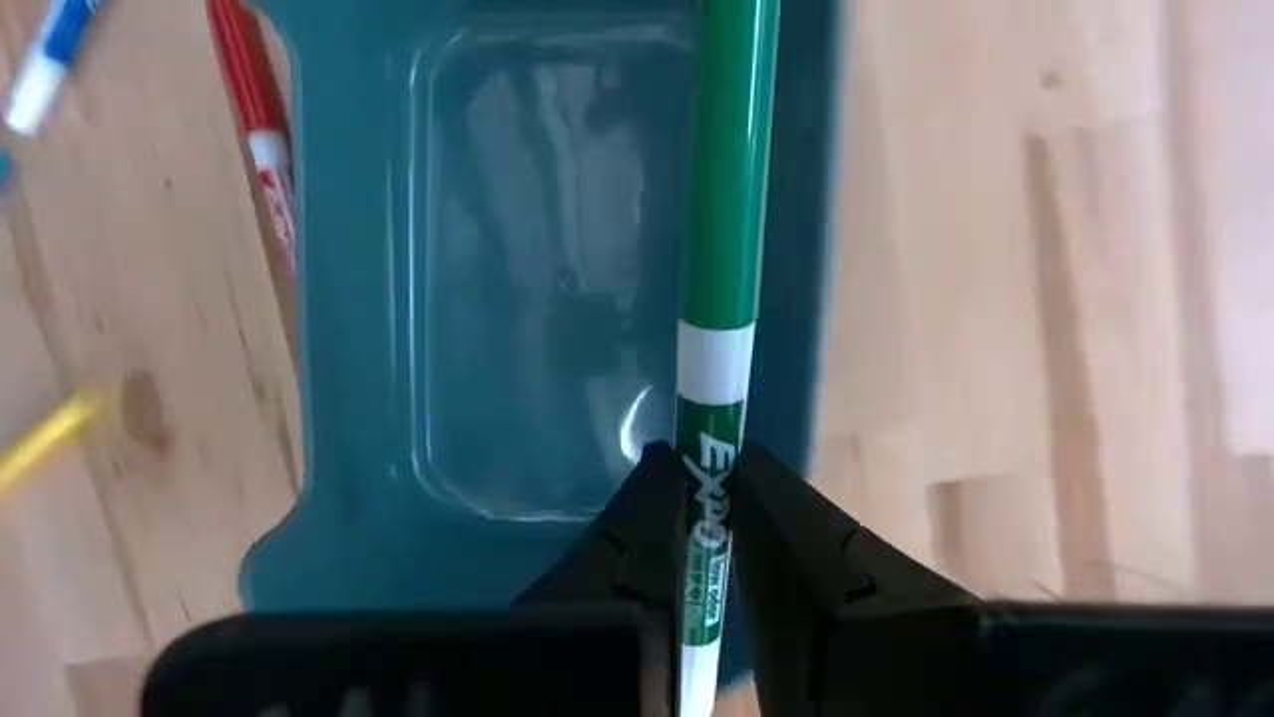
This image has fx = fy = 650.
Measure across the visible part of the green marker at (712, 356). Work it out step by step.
Physical size ≈ 1.0 cm
Endpoints: (678, 354), (752, 360)
Size in pixels = √((752 − 678)² + (360 − 354)²) = 74 px
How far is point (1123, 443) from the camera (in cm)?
22.2
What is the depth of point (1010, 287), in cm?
21.7
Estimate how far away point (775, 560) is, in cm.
7.2
